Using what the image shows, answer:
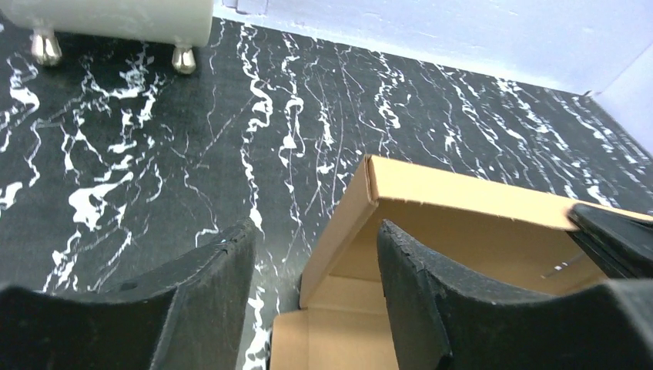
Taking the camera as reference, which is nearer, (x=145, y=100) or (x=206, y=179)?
(x=206, y=179)

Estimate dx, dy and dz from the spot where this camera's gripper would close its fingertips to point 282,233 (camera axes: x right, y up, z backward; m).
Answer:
(-0.029, -0.021, -0.133)

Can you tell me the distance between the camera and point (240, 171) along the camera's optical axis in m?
0.312

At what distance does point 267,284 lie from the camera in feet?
0.822

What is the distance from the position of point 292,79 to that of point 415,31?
0.890 ft

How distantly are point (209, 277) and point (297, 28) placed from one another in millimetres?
518

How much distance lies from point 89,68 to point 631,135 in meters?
0.894

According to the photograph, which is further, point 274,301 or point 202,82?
point 202,82

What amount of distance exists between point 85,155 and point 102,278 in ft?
0.382

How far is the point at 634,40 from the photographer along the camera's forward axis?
2.104 feet

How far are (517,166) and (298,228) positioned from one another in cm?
34.0

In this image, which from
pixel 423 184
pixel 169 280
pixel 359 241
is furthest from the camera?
pixel 359 241

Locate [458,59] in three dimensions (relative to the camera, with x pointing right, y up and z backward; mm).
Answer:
(257, 239, -615)

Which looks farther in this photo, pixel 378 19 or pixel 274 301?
pixel 378 19

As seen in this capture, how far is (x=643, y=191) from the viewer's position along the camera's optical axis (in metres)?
0.508

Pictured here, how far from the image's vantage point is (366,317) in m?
0.255

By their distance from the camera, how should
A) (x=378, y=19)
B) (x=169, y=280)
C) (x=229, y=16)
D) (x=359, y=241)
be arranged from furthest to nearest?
1. (x=378, y=19)
2. (x=229, y=16)
3. (x=359, y=241)
4. (x=169, y=280)

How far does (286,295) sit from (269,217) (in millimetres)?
70

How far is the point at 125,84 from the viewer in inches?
13.53

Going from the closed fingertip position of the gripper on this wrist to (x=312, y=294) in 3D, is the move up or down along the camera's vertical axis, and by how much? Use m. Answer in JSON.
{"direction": "down", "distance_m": 0.056}

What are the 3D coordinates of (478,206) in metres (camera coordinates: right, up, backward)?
(0.078, -0.009, -0.164)

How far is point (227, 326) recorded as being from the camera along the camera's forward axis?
108 millimetres

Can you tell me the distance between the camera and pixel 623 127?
652mm

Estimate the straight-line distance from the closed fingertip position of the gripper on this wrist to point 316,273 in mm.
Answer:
87

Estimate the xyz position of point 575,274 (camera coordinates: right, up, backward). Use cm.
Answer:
(18.7, -6.3, -24.1)

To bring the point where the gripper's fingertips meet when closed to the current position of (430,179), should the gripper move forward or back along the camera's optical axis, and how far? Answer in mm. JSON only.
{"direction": "forward", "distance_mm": 19}

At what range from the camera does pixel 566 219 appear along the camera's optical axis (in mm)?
176
